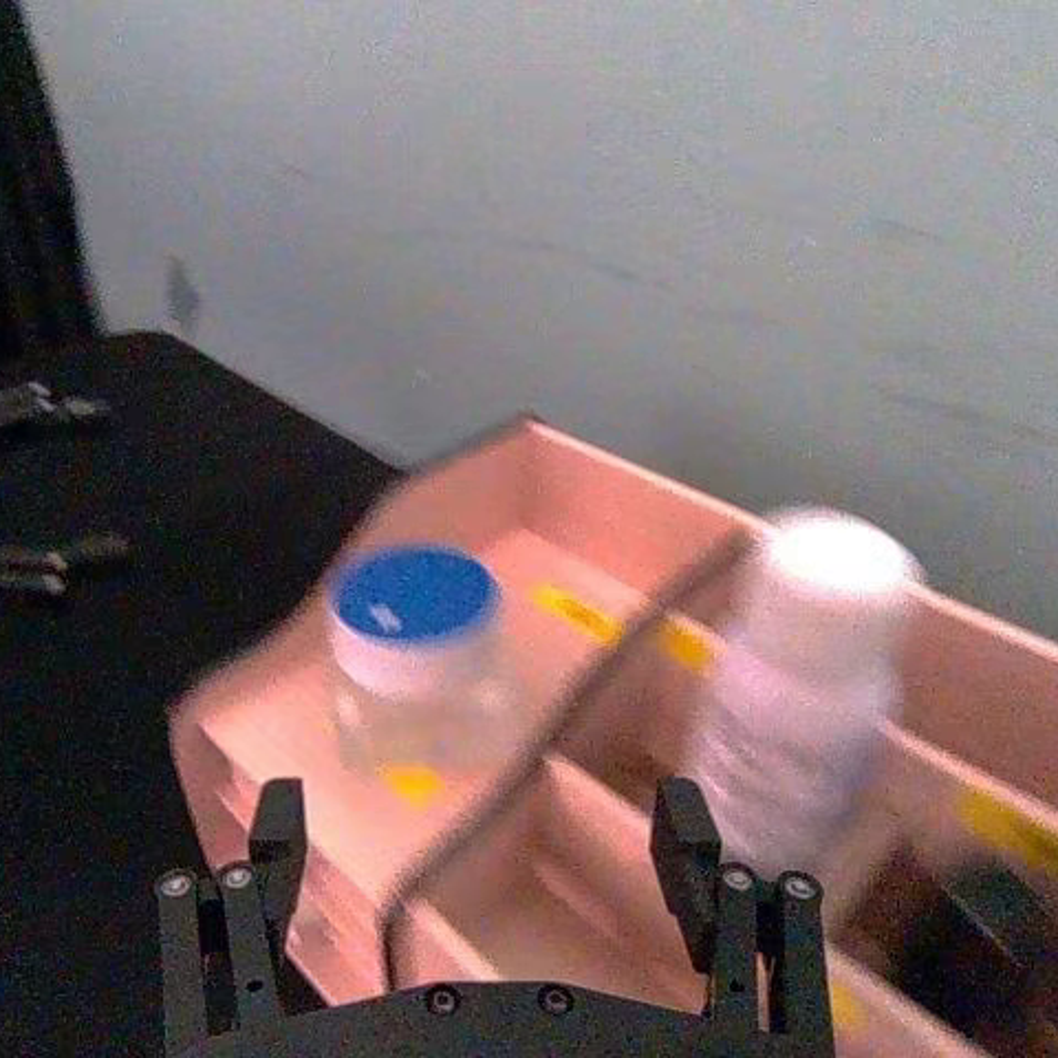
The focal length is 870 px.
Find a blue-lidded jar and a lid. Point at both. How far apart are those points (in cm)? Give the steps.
Blue-lidded jar: pixel (424, 688), depth ≈ 24.9 cm
Lid: pixel (417, 605), depth ≈ 25.3 cm
Difference across the image ≈ 2.4 cm
Depth difference = 25.3 − 24.9 = 0.4 cm
Total distance = √(difference across the image² + depth difference²) = √(2.4² + 0.4²) = 2.4 cm
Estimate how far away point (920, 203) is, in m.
0.303
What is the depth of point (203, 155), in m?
0.674
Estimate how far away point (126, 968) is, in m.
0.321
